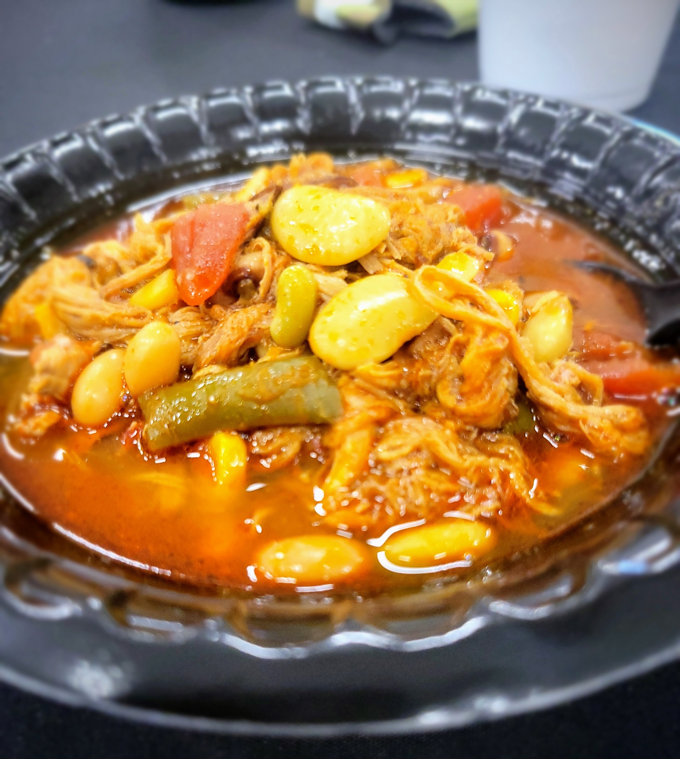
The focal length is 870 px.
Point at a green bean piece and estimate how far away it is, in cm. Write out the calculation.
Location: (241, 401)
Edges: (145, 418), (333, 385)
Apparent span = sqrt((333 - 145)^2 + (418 - 385)^2) = 191 px
Physical span ≈ 3.6 cm
Depth = focal length * physical span / apparent span = 870 * 3.6 / 191 = 16.4 cm
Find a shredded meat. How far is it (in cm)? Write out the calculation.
Location: (537, 376)
Edges: (421, 269), (640, 453)
Apparent span = sqrt((640 - 421)^2 + (453 - 269)^2) = 286 px
Physical span ≈ 5.4 cm
Depth = focal length * physical span / apparent span = 870 * 5.4 / 286 = 16.4 cm
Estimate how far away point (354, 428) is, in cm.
16.3
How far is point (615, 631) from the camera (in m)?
0.128
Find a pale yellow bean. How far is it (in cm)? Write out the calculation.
Location: (368, 321)
Edges: (312, 348), (417, 300)
Apparent span = sqrt((417 - 312)^2 + (348 - 300)^2) = 115 px
Physical span ≈ 2.1 cm
Depth = focal length * physical span / apparent span = 870 * 2.1 / 115 = 15.9 cm
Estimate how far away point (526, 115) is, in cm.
22.9
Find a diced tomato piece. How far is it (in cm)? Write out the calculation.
Location: (206, 248)
Edges: (184, 302), (225, 203)
Apparent span = sqrt((225 - 184)^2 + (302 - 203)^2) = 107 px
Physical span ≈ 2.2 cm
Depth = focal length * physical span / apparent span = 870 * 2.2 / 107 = 17.9 cm
